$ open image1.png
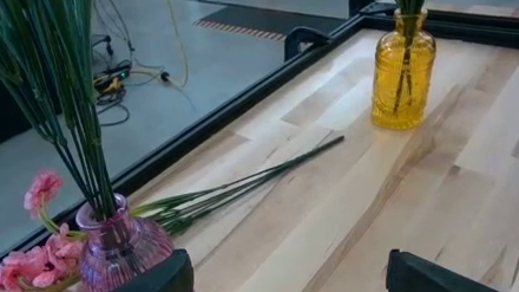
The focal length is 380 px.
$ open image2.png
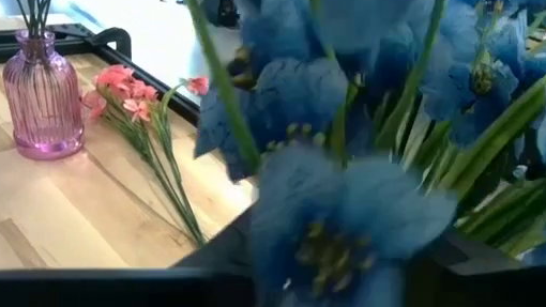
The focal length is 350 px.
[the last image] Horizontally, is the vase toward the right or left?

Left

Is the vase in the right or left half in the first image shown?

Right

